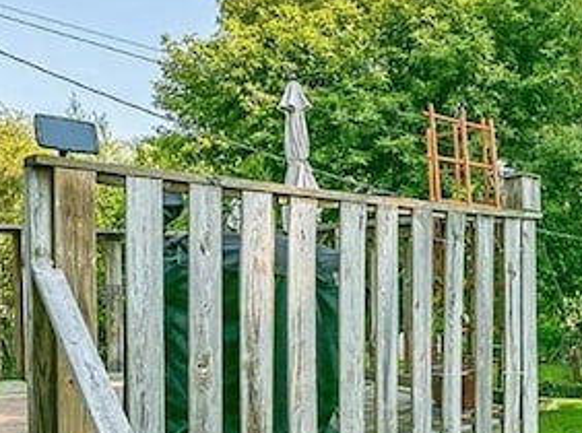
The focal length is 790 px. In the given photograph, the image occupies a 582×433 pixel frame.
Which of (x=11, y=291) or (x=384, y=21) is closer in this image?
(x=11, y=291)

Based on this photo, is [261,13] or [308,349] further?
[261,13]

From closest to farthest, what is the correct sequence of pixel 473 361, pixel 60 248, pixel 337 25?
pixel 60 248 → pixel 473 361 → pixel 337 25

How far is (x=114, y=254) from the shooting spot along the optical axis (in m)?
5.68

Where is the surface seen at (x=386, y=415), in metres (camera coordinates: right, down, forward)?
(0.34, 0.72, 2.80)

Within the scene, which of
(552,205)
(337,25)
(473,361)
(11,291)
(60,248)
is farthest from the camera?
(337,25)

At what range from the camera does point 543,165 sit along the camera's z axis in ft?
31.9

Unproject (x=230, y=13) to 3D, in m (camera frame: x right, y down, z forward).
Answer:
(-0.87, -3.10, 13.10)

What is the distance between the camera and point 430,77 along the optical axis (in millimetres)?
10418

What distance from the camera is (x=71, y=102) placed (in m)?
16.9

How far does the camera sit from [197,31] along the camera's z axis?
13.8m

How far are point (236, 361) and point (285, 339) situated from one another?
0.69ft

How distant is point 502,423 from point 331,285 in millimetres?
1026

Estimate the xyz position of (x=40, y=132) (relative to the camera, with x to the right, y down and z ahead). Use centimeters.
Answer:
(-61, -20, 217)

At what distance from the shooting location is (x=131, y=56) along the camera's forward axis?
14826 mm

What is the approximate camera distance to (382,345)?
2822mm

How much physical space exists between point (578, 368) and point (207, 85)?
801 cm

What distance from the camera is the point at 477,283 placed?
3.17 m

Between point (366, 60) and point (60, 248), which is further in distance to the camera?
point (366, 60)

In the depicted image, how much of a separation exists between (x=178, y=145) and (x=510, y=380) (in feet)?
34.5

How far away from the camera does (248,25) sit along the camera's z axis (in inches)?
493

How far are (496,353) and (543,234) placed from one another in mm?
6686

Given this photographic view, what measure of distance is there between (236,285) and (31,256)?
671 millimetres
